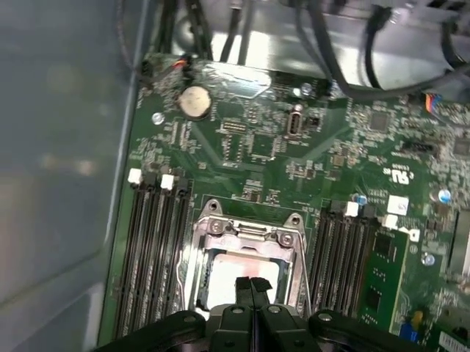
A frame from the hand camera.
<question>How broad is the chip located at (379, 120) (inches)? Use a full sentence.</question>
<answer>Measured across, the chip located at (379, 120) comes to 0.5 in.</answer>
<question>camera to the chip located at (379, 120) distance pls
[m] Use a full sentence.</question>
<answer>The range from the camera to the chip located at (379, 120) is 0.194 m.</answer>
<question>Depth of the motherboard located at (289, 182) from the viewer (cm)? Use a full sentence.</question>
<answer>The depth of the motherboard located at (289, 182) is 19.5 cm.</answer>
